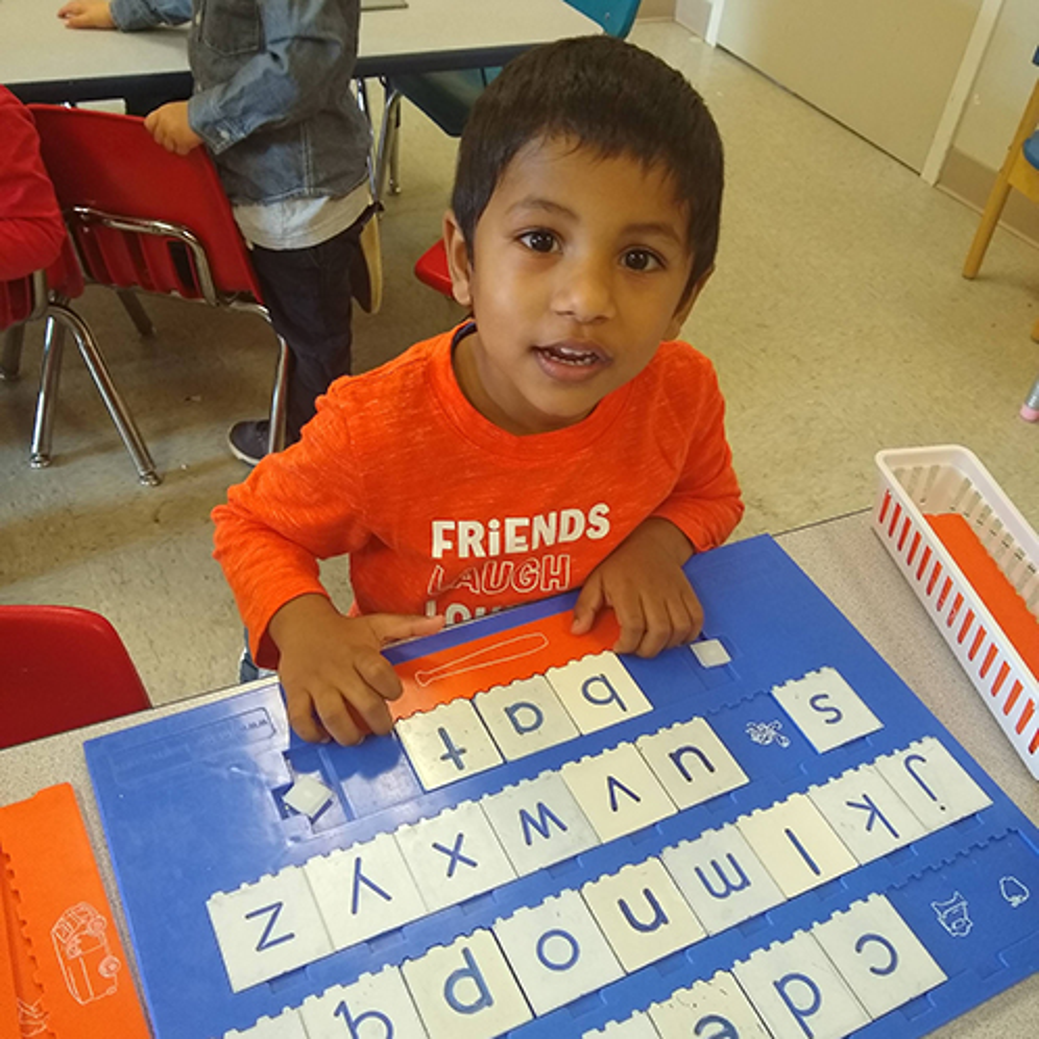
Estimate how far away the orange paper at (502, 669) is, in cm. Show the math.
Edge pixels: (391, 704), (617, 632)
True size ≈ 16.5 cm
Size in pixels = √((617 − 391)² + (704 − 632)²) = 237 px
Focal length ≈ 950 px
Depth = focal length × true size ÷ size in pixels = 950 × 16.5 ÷ 237 = 66.1 cm
